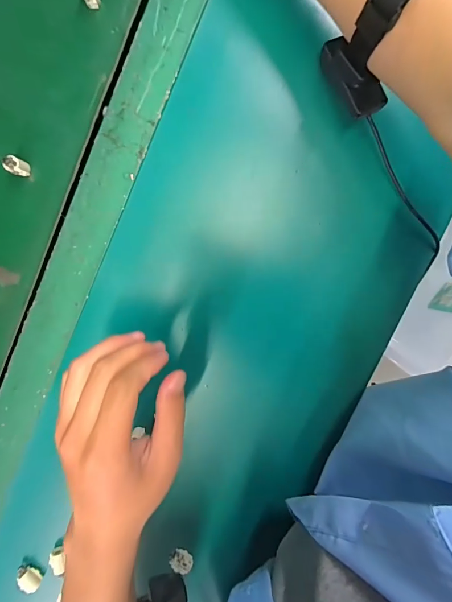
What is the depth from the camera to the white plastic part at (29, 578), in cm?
38.2
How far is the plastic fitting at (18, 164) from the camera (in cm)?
33.2
